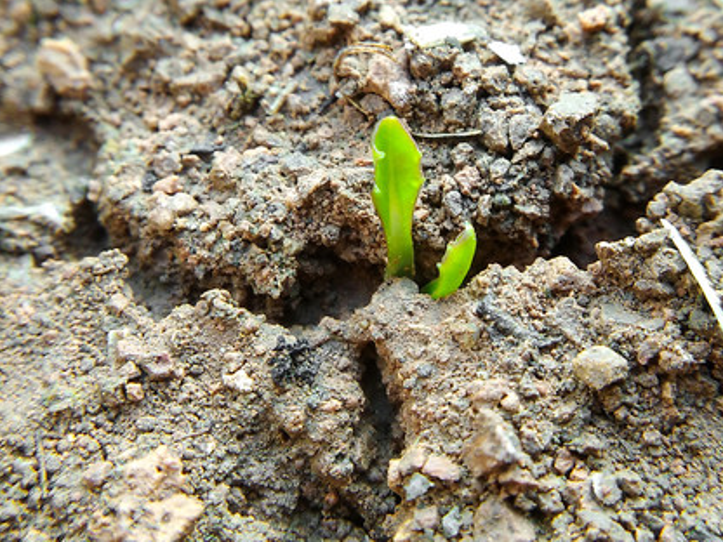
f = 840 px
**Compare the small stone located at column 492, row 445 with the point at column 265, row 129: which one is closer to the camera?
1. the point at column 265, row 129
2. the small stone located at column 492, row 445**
2. the small stone located at column 492, row 445

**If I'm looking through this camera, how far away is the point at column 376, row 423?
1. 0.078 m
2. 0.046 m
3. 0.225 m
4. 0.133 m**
4. 0.133 m

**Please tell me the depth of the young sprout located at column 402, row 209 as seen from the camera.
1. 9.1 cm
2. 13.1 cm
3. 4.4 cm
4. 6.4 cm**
2. 13.1 cm

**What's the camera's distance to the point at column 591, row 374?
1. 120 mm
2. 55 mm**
1. 120 mm

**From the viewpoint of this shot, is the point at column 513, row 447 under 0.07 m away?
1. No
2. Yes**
1. No

